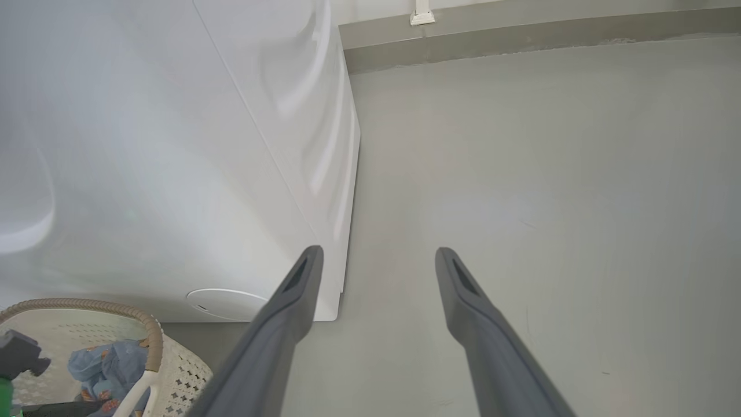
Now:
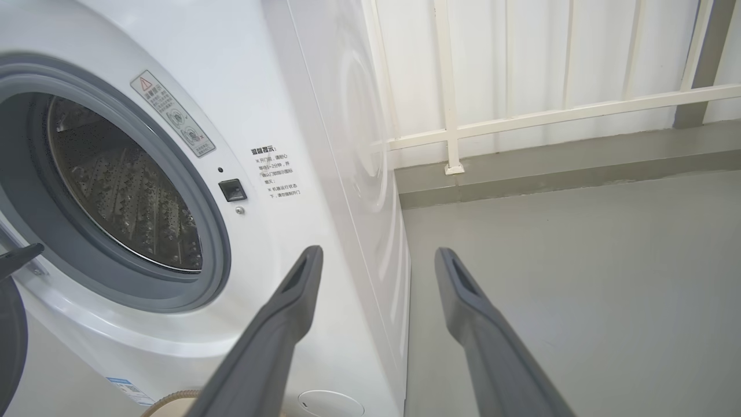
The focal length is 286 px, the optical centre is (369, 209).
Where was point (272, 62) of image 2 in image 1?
out of view
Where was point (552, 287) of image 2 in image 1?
[531, 156]
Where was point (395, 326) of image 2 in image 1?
[323, 201]
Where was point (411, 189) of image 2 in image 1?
[364, 43]
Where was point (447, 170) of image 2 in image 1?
[412, 18]
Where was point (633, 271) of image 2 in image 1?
[628, 138]
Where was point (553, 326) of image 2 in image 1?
[530, 200]
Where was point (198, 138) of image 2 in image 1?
out of view
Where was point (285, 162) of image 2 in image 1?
out of view
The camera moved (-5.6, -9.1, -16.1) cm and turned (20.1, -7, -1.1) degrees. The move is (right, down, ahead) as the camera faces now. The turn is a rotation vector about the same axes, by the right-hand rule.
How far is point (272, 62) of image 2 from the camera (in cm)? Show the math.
Match in image 1: out of view, so can't triangulate
Depth ≈ 19.6 cm
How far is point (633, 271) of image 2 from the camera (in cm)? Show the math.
Match in image 1: (628, 138)
Lens distortion: too large to triangulate
Depth ≈ 62.2 cm
